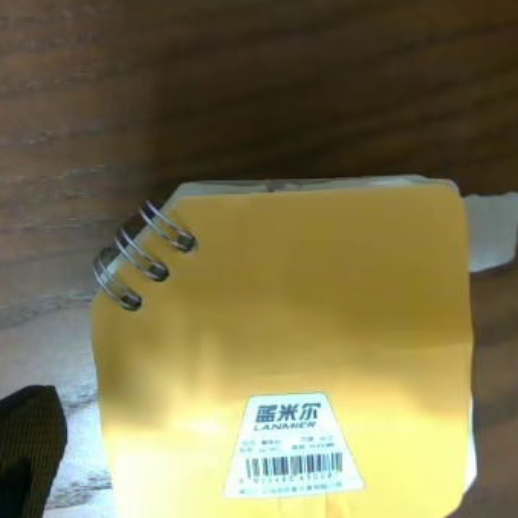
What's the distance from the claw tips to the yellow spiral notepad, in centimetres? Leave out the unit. 1.8
